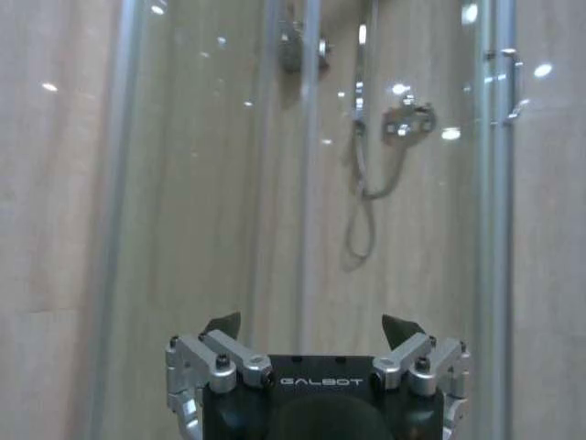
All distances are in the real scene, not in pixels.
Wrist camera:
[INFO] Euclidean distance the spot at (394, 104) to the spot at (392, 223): 0.39 meters
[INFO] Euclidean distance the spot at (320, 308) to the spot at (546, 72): 1.10 meters
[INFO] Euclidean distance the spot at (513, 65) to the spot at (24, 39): 1.12 meters
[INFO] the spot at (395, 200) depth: 1.28 meters
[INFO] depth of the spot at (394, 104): 1.32 meters
